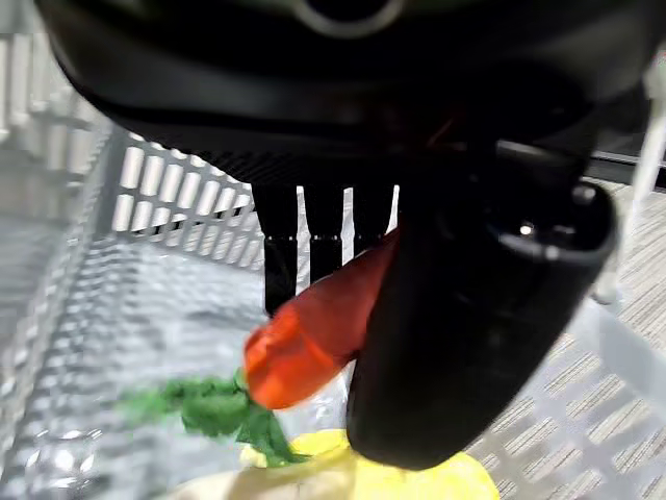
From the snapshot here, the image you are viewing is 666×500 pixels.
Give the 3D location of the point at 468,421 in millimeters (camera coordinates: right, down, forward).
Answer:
(28, 37, 75)

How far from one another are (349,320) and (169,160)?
245 millimetres

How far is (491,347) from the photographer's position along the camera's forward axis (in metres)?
0.064

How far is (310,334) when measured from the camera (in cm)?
9.6

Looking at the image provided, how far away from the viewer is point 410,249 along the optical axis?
0.220 ft

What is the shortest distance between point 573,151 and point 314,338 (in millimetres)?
77

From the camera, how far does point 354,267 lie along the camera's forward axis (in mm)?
99

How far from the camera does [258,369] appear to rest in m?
0.107

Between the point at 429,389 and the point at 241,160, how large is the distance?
69 mm

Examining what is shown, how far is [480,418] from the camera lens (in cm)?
7.4

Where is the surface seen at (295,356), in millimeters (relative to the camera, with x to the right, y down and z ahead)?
(-17, 29, 99)

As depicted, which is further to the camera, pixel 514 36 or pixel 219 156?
pixel 219 156

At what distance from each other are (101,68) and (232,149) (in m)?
0.024

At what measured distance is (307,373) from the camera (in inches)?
3.93

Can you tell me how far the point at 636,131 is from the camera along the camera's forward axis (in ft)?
0.189

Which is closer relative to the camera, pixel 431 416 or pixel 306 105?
pixel 306 105

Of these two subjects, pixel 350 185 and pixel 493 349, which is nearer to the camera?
pixel 493 349
